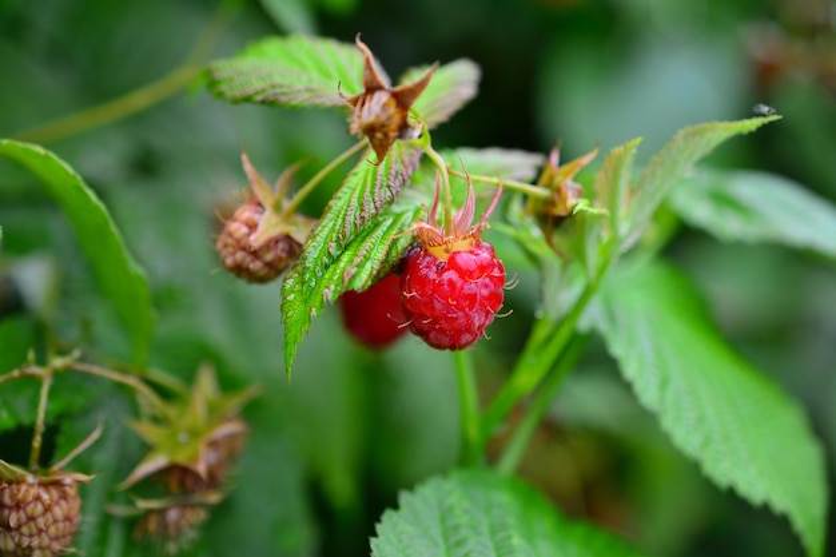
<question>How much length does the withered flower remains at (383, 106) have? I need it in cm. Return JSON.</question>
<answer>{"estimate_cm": 1.9}</answer>
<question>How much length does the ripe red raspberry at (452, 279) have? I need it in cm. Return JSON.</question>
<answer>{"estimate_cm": 2.7}</answer>
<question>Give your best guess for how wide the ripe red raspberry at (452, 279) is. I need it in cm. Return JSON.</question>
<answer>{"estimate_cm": 1.6}</answer>
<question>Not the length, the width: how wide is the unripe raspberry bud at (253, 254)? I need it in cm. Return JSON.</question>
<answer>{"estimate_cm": 1.2}</answer>
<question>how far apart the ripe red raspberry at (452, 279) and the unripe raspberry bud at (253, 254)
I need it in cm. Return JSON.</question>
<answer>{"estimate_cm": 3.5}</answer>
